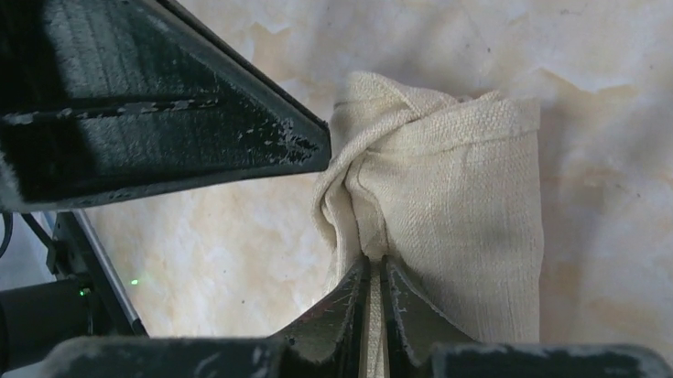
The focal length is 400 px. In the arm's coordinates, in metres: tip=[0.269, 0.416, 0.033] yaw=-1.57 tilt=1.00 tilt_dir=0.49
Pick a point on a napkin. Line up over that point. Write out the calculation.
Napkin: at (456, 216)
Spot straight below the gripper: (400, 258)
Error right in the picture ≈ 0.038 m
Error up in the picture ≈ 0.020 m
Picture right, in the arm's axes = (cos(yaw), sin(yaw)) = (cos(-1.57), sin(-1.57)) = (0.001, -1.000)
Picture up, in the arm's axes = (-sin(yaw), cos(yaw)) = (1.000, 0.001)
Move = error right · picture right + error up · picture up = 0.038 · (0.001, -1.000) + 0.020 · (1.000, 0.001) = (0.020, -0.038) m
New position = tip + move = (0.269, 0.416) + (0.020, -0.038) = (0.289, 0.378) m
Length of the move = √(0.020² + (-0.038)²) = 0.043 m
Already lined up (within 0.02 m)? 0.043 ≥ 0.02, so no
